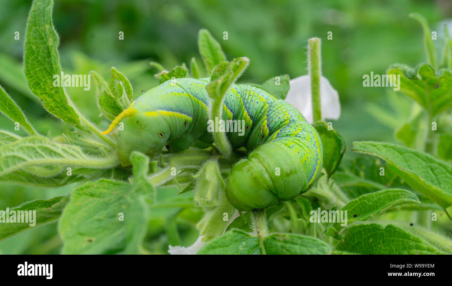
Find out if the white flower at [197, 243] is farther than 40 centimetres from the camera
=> No
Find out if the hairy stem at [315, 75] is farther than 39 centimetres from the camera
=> No
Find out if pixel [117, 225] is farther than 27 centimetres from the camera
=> No
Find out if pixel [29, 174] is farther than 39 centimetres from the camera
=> No
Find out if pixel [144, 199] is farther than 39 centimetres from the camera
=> No
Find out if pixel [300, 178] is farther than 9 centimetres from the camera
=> Yes
